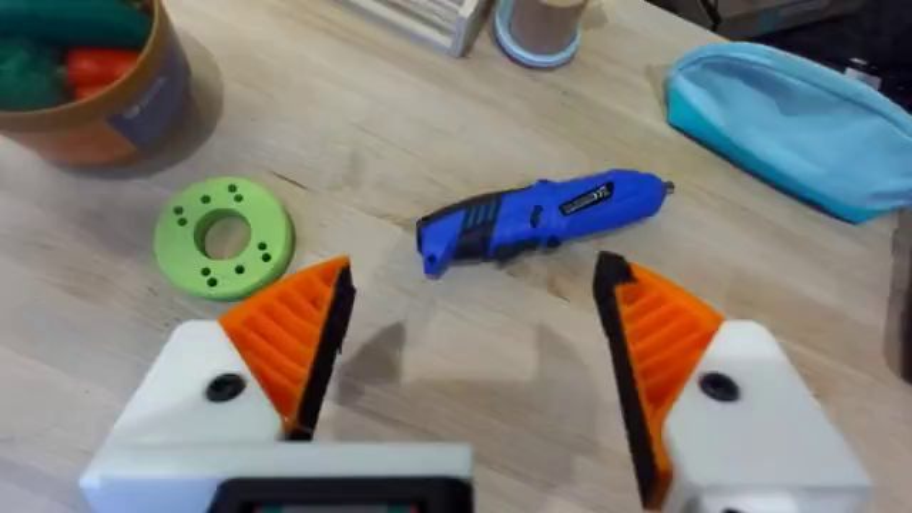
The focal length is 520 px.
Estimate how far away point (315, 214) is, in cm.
39.7
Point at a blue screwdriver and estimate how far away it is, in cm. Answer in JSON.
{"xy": [542, 221], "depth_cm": 38.0}
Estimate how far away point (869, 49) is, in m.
1.764
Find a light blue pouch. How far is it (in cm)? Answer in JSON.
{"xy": [798, 116], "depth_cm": 42.3}
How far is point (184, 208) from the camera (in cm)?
36.3
